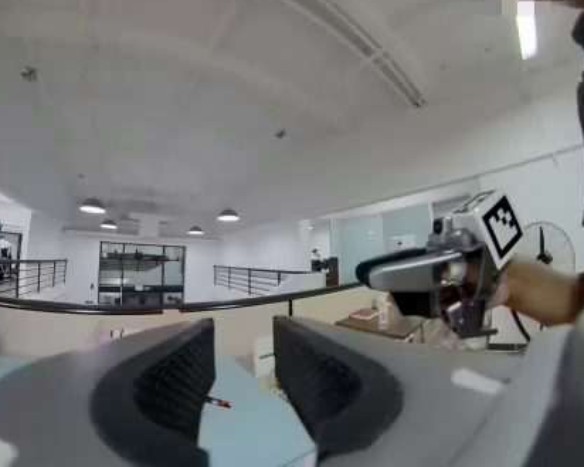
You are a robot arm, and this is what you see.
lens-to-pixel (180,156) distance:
3.68 m
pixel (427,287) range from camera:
0.21 m
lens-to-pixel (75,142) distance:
2.34 m
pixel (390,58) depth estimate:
1.97 m
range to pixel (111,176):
3.65 m
